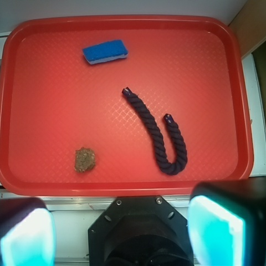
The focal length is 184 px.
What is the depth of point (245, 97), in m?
0.30
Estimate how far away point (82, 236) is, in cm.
28.5
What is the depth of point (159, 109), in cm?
30.8
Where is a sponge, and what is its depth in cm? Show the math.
Pixel: (105, 51)
Endpoints: (84, 56), (126, 47)
Span in the image = sqrt((126 - 84)^2 + (56 - 47)^2) = 43 px
Actual span ≈ 7.2 cm
Distance = focal length * actual span / span in the image = 184 * 7.2 / 43 = 30.8 cm
